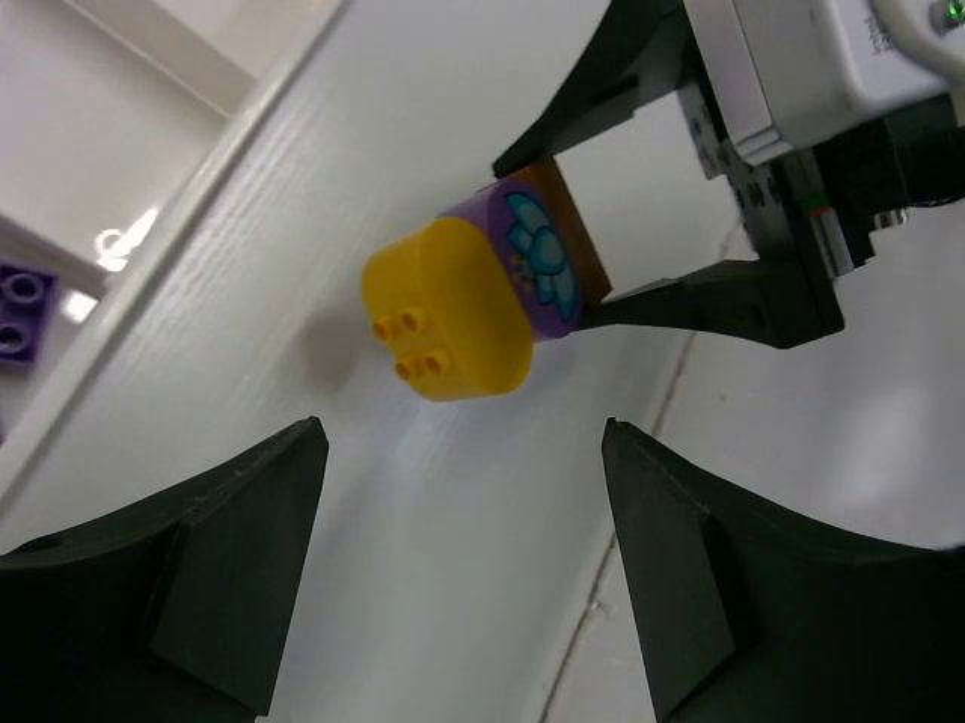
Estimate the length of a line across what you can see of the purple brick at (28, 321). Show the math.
Real span ≈ 3.2 cm
Endpoints: (28, 268), (28, 368)
Apparent span = 368 - 268 = 100 px
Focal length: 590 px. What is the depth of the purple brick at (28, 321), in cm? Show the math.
Depth = focal length · real span / apparent span = 590 · 3.2 / 100 = 18.9 cm
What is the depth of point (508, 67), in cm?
32.7
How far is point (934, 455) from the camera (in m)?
0.587
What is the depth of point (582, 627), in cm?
32.7
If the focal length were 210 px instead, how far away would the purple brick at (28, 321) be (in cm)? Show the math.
Depth = focal length · real span / apparent span = 210 · 3.2 / 100 = 6.7 cm
